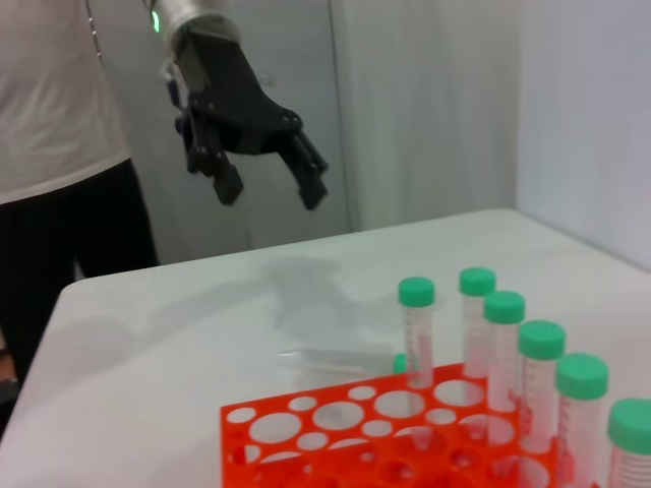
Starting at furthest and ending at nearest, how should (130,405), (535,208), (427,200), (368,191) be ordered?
1. (368,191)
2. (427,200)
3. (535,208)
4. (130,405)

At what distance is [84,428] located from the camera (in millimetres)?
466

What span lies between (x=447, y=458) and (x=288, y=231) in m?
1.726

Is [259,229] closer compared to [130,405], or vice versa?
[130,405]

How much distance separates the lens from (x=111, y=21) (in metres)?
1.743

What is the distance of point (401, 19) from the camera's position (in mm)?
1461

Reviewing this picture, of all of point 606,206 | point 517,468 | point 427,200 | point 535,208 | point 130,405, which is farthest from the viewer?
point 427,200

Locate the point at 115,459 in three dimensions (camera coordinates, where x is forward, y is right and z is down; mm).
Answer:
(429, -150, 147)

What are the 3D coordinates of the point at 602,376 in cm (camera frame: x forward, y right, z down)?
(26.3, 11.4, 5.5)

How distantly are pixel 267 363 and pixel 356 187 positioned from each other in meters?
1.438

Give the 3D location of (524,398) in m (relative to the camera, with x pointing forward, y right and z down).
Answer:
(0.316, 0.098, 0.078)

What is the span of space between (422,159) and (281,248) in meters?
0.753

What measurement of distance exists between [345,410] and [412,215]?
3.986ft

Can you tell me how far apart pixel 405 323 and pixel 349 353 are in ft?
0.586

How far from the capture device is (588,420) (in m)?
0.272

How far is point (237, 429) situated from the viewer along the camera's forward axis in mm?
354

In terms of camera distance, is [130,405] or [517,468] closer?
[517,468]

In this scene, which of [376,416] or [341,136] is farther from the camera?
[341,136]

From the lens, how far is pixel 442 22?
1.287 metres

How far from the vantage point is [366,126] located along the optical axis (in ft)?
5.810

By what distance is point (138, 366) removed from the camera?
547 millimetres

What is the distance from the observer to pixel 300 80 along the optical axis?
1912 mm

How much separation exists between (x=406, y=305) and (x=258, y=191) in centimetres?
164.5
